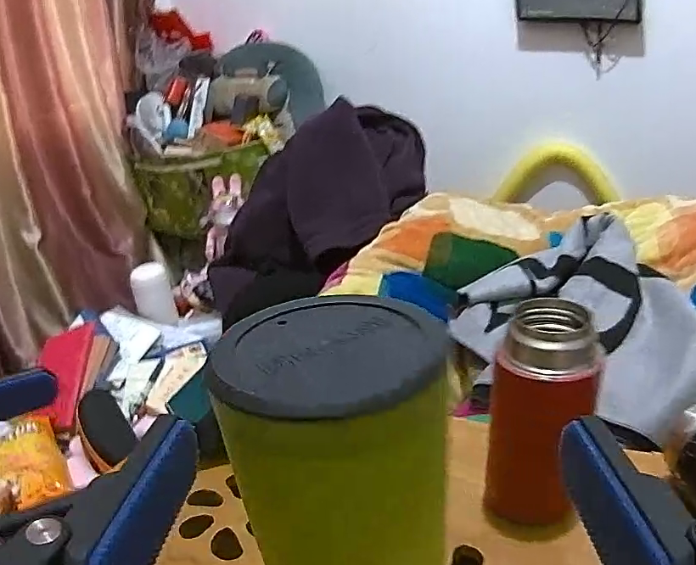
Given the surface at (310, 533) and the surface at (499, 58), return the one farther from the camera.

The surface at (499, 58)

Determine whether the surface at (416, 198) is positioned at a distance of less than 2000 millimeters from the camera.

Yes

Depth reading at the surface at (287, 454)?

115 millimeters

